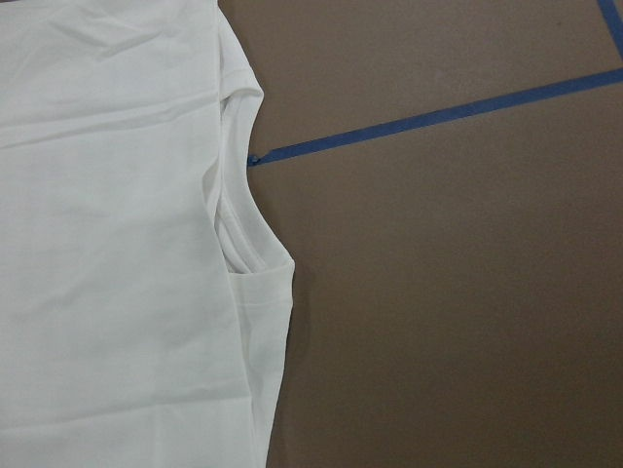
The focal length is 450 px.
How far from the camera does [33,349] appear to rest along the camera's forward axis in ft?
1.07

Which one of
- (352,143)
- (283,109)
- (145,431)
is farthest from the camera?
(283,109)

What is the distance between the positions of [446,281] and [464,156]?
0.285ft

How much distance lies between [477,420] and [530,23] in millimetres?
273

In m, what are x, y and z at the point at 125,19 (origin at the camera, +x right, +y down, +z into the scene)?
(-0.174, -0.197, 0.417)

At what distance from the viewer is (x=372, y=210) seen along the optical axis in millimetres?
306

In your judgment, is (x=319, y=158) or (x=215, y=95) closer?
(x=319, y=158)

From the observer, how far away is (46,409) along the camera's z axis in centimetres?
30.9

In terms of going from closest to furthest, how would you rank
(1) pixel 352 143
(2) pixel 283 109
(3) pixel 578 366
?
(3) pixel 578 366, (1) pixel 352 143, (2) pixel 283 109

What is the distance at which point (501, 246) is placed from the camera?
0.920 ft

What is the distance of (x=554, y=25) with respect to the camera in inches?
12.57

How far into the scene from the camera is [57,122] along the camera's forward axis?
392mm

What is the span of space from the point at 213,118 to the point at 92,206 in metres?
0.12

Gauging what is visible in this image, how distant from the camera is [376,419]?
0.872 ft

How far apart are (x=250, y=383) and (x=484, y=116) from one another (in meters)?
0.24

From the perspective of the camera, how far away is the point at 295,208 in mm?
319

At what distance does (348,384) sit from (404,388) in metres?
0.03

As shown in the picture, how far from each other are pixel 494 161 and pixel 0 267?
37.7 cm

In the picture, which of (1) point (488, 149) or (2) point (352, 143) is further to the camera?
(2) point (352, 143)

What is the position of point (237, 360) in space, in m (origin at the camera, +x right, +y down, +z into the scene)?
(-0.048, 0.082, 0.288)

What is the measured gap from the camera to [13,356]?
12.90 inches

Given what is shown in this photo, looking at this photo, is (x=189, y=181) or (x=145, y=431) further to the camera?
(x=189, y=181)

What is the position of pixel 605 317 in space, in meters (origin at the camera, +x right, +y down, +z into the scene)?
(0.167, 0.048, 0.256)
